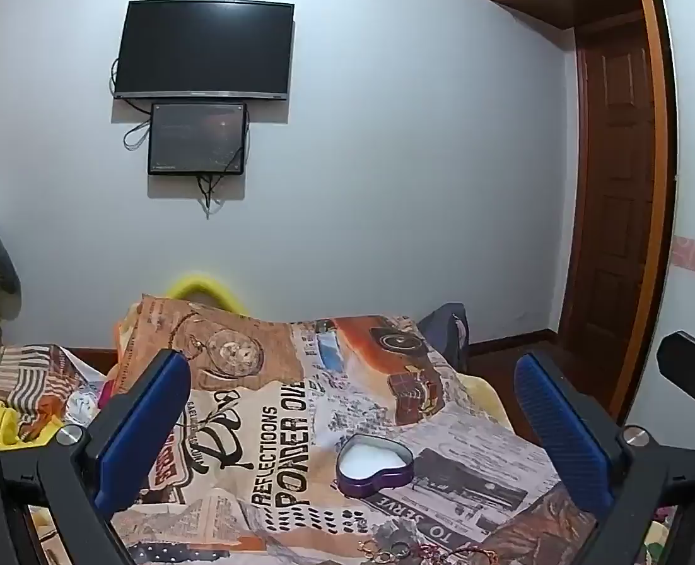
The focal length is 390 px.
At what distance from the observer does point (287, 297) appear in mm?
1716

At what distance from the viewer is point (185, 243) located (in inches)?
59.87

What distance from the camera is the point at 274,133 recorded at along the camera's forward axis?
1515 mm

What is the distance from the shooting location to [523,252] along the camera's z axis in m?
2.090

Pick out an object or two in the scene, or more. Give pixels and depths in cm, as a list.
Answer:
- TV [205,50]: 126.8 cm
- purple heart-shaped tin [375,464]: 47.7 cm
- printed bedspread [289,436]: 54.4 cm

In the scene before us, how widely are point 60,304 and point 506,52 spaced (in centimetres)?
259.3

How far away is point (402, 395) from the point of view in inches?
27.65

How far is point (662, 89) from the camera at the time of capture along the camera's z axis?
840 millimetres

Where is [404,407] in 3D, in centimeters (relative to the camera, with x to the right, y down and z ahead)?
(10.1, 22.5, 66.6)

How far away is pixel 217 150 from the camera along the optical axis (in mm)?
1395

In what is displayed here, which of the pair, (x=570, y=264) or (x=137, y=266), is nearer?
(x=137, y=266)

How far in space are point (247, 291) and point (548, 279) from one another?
1794mm

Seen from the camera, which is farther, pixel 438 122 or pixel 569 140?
pixel 569 140

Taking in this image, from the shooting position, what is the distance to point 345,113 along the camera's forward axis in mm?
1581

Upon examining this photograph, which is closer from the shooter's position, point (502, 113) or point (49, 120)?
point (49, 120)

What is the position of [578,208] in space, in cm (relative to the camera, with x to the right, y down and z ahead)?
(138.7, -41.7, 200.6)

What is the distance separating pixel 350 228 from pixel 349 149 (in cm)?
34.9

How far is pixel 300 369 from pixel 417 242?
3.821 ft
